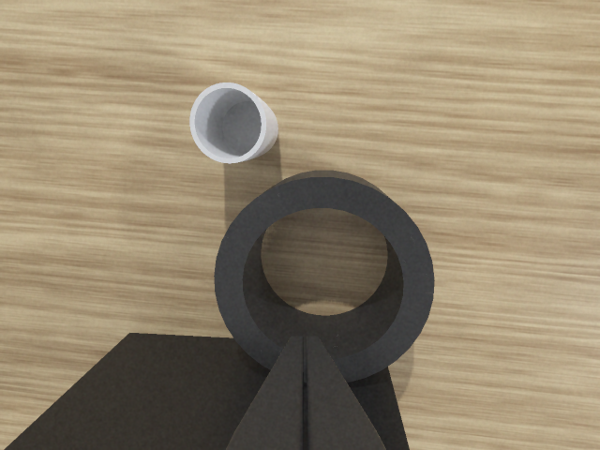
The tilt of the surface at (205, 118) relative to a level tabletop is 89°.
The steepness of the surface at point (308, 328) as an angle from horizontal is 90°.
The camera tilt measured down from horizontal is 77°.
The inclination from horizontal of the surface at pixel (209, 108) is 89°.
